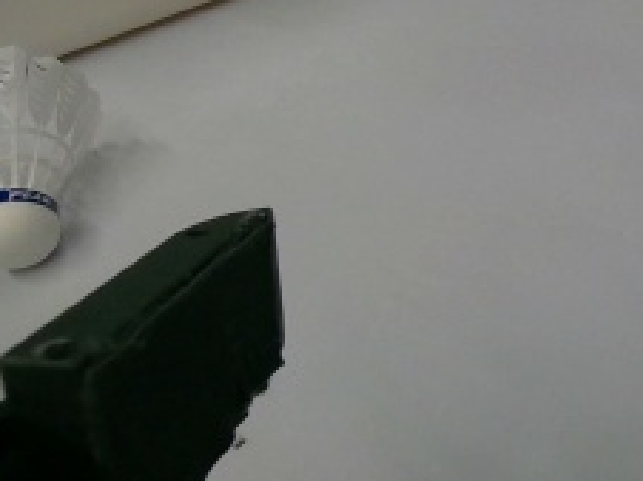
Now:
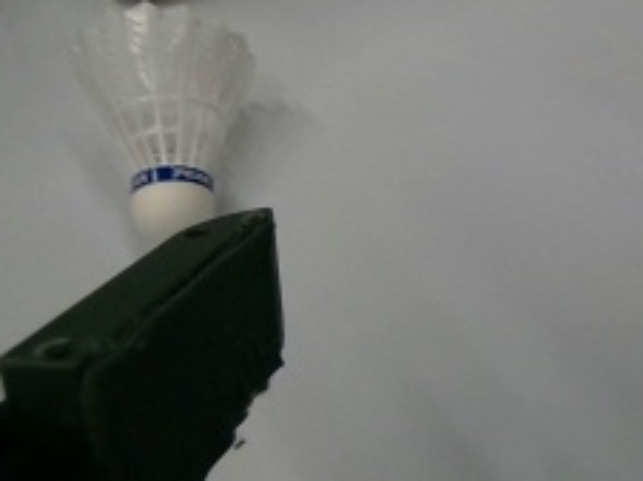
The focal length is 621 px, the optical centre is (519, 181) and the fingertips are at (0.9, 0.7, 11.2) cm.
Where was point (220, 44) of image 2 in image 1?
[55, 79]
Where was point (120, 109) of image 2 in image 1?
out of view
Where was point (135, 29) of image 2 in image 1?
out of view
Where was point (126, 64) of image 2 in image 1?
out of view
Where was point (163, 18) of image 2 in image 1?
out of view
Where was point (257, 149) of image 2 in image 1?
[111, 180]
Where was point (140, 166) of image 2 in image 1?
out of view
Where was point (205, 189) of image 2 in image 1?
[46, 210]
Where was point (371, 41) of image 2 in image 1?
[226, 79]
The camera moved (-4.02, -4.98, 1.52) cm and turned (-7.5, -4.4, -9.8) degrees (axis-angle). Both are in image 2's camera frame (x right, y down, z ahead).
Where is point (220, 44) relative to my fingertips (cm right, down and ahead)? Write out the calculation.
Match in image 1: (55, 79)
Lens distortion: small
Without the rotation = (55, 79) rotated by (7.5, 4.4, 9.8) degrees = (140, -72)
Disparity in y = -72 - 44 = -116 px
Pixels from centre = -72 - 181 = -253 px
Depth = (focal length * move down - pixels from centre * move ahead) / disparity = (621 * (-4.98) - (-253) * 1.52) / (-116) = (-3092.58 - (-384.56)) / (-116) = -2708.02 / (-116) = 23.3 cm
Right of the camera = (x - centre x) * depth / focal length = (220 - 519) * 23.3 / 621 = -11.2 cm
Down from the camera = (y - centre y) * depth / focal length = (44 - 181) * 23.3 / 621 = -5.1 cm
Offset = (right, down, depth) - fingertips = (-11.2, -5.1, 23.3) - (0.9, 0.7, 11.2) = (-12.1, -5.8, 12.1) cm
Is that point where the fingertips would close? no
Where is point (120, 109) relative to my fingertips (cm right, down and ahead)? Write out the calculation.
Match in image 1: out of view, so can't triangulate
Estimated depth: about 21.1 cm
Right of the camera: about -13.7 cm
Down from the camera: about -2.5 cm
Offset = (right, down, depth) - fingertips = (-13.7, -2.5, 21.1) - (0.9, 0.7, 11.2) = (-14.6, -3.2, 9.9) cm
Is that point where the fingertips would close? no
